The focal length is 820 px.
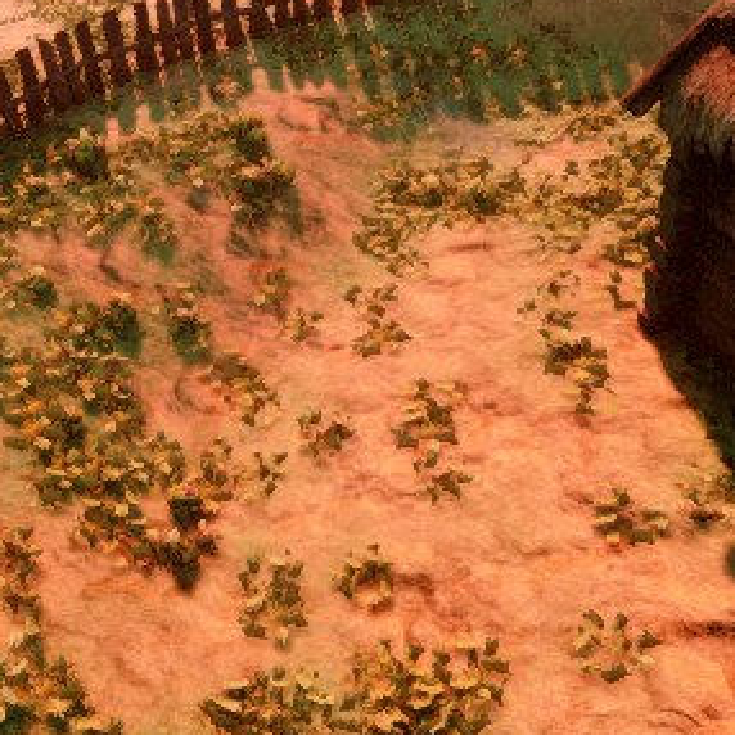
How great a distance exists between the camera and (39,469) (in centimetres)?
936

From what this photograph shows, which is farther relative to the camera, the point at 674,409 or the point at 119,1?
the point at 119,1

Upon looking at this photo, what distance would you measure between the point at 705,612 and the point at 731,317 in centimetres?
351

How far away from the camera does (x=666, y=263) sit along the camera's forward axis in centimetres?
1089

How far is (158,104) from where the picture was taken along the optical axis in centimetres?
1456

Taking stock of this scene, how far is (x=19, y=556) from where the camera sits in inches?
329

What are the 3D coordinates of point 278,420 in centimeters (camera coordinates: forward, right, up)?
(1130, -128, -74)

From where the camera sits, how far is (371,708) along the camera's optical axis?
8.40 meters

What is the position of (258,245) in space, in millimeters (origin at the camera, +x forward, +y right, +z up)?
(13197, -1830, 1949)

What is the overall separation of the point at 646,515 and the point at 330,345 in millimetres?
4759

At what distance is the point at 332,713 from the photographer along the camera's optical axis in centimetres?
838

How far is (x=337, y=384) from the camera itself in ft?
38.3

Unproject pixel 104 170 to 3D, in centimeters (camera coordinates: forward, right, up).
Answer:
(1302, -436, 323)

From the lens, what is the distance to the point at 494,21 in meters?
16.8

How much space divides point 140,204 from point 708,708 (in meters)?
9.99

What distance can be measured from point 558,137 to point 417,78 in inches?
116

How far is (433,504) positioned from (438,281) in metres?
4.14

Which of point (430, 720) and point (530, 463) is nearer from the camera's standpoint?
point (430, 720)

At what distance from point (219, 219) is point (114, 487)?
17.0 ft

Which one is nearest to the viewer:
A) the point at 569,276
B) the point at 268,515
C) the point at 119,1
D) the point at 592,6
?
the point at 268,515

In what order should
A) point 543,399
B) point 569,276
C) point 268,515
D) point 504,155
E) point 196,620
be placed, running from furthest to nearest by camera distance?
point 504,155 > point 569,276 > point 543,399 > point 268,515 > point 196,620

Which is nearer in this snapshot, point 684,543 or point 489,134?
point 684,543

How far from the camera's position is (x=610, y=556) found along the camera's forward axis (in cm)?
943
